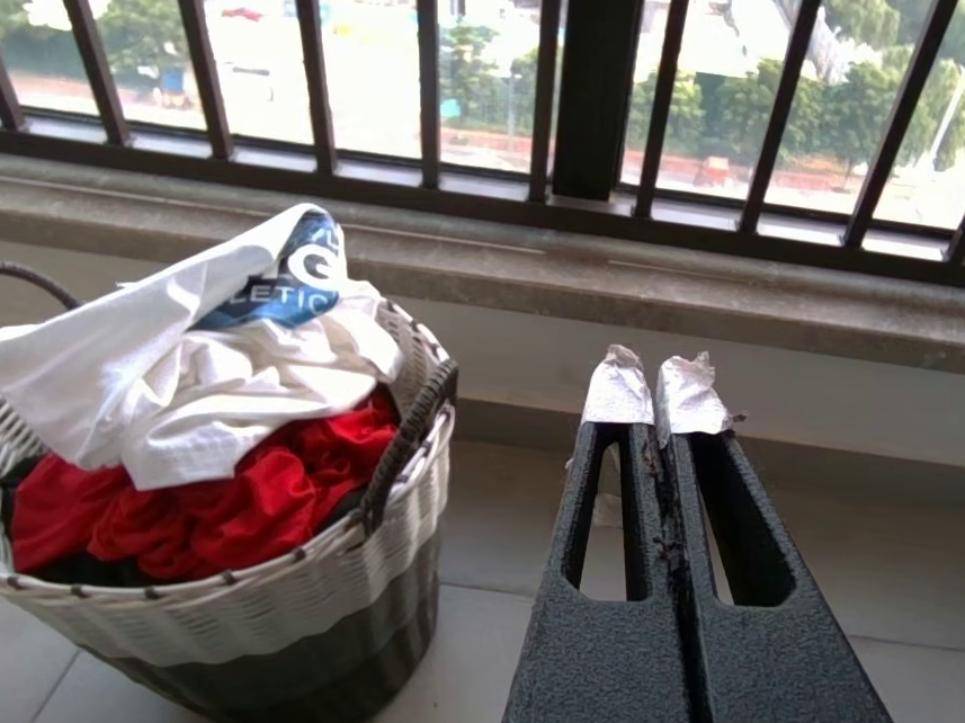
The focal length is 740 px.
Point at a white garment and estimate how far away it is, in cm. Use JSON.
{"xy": [152, 394], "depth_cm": 46.3}
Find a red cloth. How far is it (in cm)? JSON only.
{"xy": [197, 529], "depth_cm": 46.8}
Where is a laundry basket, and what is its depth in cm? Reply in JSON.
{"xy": [277, 644], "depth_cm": 53.1}
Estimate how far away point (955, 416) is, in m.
0.947
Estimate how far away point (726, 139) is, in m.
0.900
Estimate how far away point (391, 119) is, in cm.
90.7
